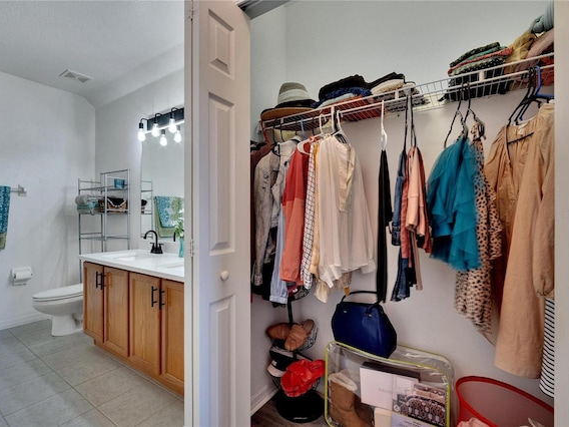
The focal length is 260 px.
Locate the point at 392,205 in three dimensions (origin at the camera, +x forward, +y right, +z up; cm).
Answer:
(130, 52, 4)

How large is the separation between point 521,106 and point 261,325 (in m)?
1.77

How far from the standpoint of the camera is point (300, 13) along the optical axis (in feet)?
6.38

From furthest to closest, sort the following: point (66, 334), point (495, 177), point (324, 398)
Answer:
point (66, 334)
point (324, 398)
point (495, 177)

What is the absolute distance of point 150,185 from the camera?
268cm

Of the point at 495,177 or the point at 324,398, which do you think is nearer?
the point at 495,177

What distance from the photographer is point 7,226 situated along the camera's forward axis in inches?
110

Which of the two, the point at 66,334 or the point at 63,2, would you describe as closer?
the point at 63,2

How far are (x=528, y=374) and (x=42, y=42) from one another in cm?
392

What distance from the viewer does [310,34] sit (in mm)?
1906

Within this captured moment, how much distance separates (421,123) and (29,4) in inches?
112

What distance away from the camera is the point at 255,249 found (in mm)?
1452

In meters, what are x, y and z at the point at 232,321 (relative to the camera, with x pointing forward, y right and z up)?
(1.22, -0.24, -0.50)

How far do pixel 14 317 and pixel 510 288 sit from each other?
427 cm

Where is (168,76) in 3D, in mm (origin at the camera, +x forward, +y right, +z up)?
(2516, -1111, 1310)

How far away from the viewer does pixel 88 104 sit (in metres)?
3.33

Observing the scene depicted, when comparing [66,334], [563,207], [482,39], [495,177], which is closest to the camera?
[563,207]

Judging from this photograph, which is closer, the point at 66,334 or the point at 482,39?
the point at 482,39

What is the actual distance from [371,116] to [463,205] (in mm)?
802

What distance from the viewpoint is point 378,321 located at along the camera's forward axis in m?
1.41

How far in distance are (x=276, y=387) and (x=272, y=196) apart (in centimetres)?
129

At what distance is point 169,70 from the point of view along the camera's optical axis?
250 cm

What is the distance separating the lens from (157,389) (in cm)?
181
